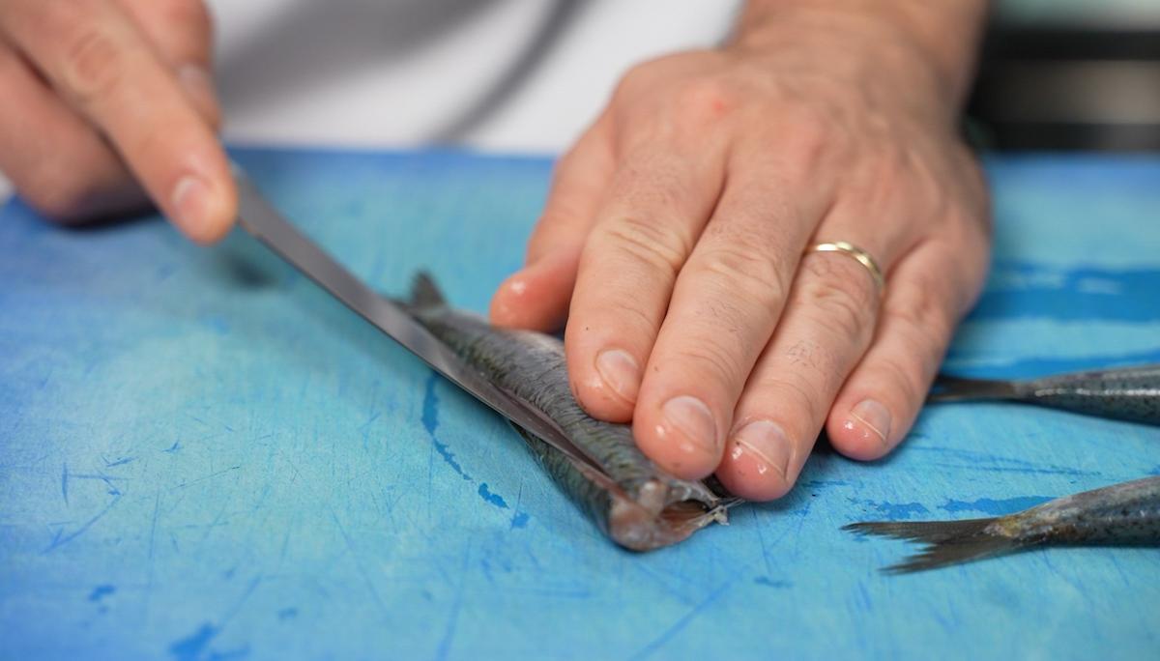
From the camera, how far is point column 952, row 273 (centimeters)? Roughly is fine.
Approx. 41 cm
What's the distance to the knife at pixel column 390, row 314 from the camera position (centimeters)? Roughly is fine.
Approx. 38 cm
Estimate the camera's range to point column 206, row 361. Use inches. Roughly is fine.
Approx. 15 in
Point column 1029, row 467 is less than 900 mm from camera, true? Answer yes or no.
Yes
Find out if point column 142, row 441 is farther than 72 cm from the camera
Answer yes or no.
No
